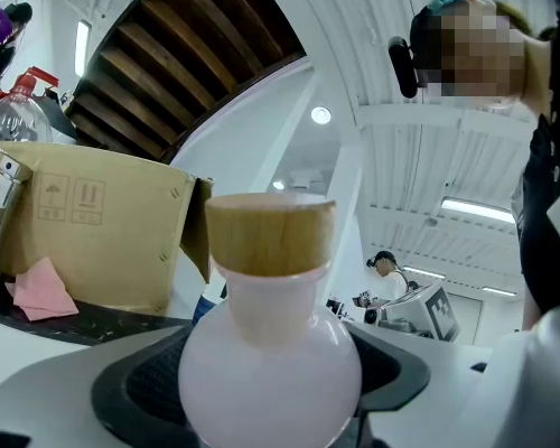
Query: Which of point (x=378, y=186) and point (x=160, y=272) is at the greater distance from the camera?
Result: That's point (x=378, y=186).
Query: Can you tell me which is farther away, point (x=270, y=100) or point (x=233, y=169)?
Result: I'd go with point (x=270, y=100).
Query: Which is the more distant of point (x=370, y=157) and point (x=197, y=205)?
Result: That would be point (x=370, y=157).
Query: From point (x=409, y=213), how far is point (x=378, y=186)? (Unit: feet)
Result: Roughly 2.9 ft.
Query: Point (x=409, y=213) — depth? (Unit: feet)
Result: Looks like 8.9 ft.
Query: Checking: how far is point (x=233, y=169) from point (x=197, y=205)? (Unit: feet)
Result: Looks like 2.2 ft.
